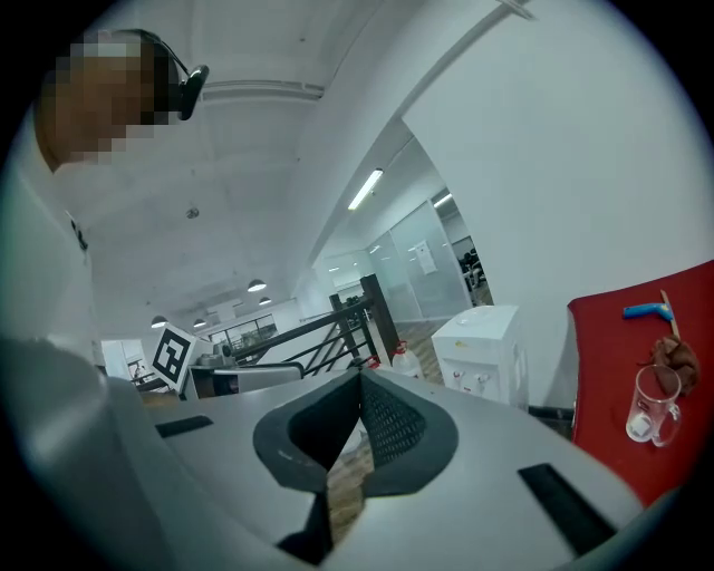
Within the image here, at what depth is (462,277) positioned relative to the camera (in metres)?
2.76

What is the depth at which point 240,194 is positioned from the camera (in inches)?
96.58

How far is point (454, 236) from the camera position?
4201 mm

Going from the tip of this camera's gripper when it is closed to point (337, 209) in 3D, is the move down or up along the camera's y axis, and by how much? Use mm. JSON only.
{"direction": "up", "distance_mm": 996}

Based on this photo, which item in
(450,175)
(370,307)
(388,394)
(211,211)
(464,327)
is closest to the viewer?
(388,394)

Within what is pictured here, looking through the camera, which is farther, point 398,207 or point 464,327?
point 398,207

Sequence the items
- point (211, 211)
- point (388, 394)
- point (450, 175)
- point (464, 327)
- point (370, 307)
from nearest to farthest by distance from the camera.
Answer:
point (388, 394)
point (464, 327)
point (450, 175)
point (370, 307)
point (211, 211)

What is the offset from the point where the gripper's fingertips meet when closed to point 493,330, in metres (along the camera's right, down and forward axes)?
(0.436, 0.080, 0.335)

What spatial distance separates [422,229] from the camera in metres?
3.16

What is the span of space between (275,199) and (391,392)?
12.638 feet

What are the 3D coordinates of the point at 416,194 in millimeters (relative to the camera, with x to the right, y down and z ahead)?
(1123, -1841, 2919)

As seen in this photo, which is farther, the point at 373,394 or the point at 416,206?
the point at 416,206

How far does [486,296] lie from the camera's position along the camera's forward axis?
10.687ft

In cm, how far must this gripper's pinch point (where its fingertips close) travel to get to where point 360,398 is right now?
2.2

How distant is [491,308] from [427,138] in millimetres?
1048

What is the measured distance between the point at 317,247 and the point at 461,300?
2.78 meters

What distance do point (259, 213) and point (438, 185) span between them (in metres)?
3.58

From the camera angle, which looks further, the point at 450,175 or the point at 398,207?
the point at 398,207

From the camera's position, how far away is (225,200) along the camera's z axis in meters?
2.38

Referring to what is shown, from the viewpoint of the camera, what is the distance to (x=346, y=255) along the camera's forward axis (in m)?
4.57

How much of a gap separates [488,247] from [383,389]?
966 millimetres

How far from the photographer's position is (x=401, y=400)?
0.07 metres

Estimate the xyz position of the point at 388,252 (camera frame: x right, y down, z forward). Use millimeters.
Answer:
(732, -894, 4022)

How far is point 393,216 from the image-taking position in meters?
3.57

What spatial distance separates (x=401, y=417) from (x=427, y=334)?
3071 mm

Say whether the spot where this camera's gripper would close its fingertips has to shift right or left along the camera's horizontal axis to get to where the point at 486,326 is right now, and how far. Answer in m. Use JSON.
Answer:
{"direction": "right", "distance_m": 0.429}

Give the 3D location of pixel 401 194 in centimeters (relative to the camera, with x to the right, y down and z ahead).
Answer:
(88.7, -199.3, 320.7)
